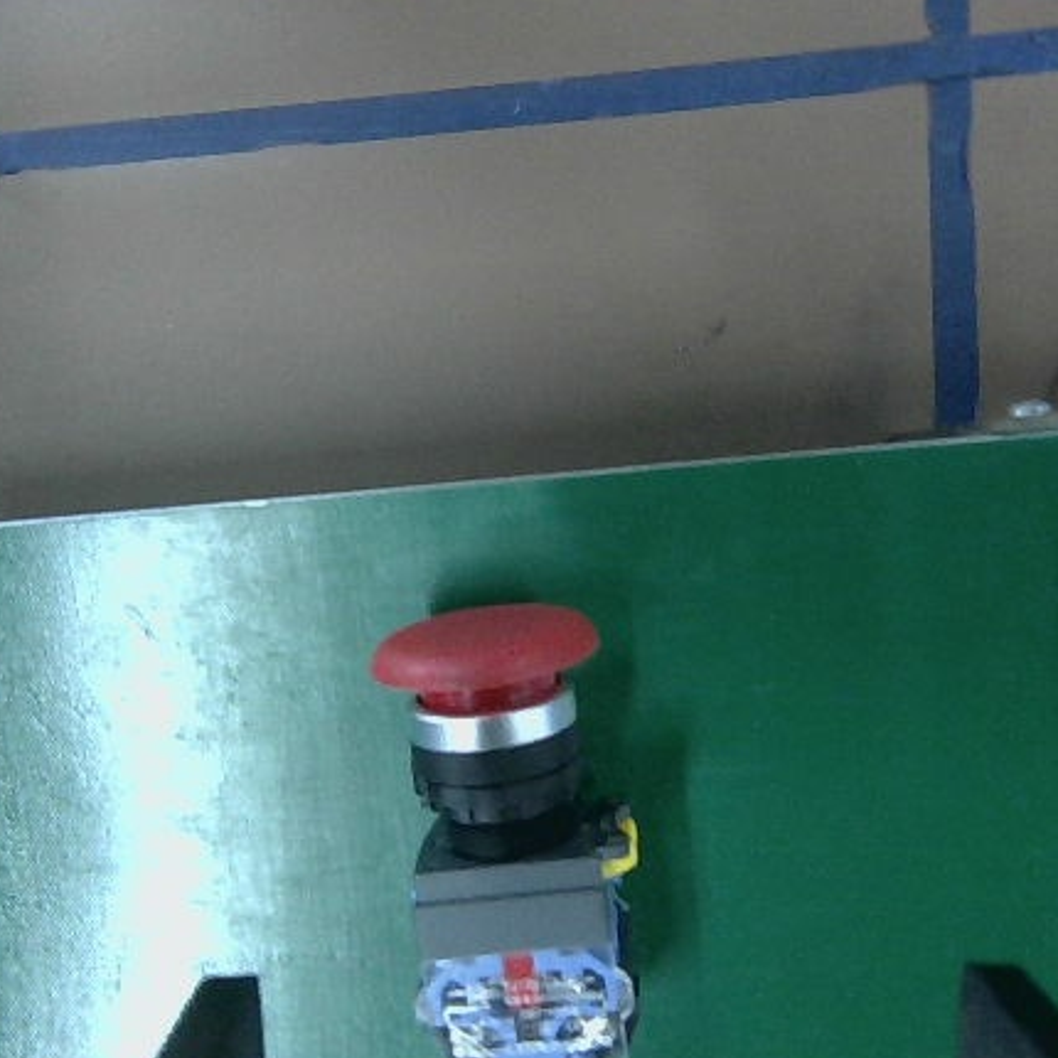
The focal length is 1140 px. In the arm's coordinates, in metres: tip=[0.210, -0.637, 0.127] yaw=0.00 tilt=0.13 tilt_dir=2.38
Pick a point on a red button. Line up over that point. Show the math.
Red button: at (495, 658)
Where the gripper would land: (609, 916)
Offset right in the image ~ -0.019 m
Offset up in the image ~ 0.045 m
Image right, in the arm's axes = (cos(yaw), sin(yaw)) = (cos(0.00), sin(0.00)) = (1.000, 0.000)
Image up, in the arm's axes = (-sin(yaw), cos(yaw)) = (0.000, 1.000)
Move = offset right * image right + offset up * image up = -0.019 * (1.000, 0.000) + 0.045 * (0.000, 1.000) = (-0.019, 0.045) m
Goal = tip + move = (0.210, -0.637) + (-0.019, 0.045) = (0.191, -0.592) m
Distance to move = sqrt((-0.019)**2 + 0.045**2) = 0.049 m
Already lined up (within 0.02 m)? 0.049 >= 0.02, so no
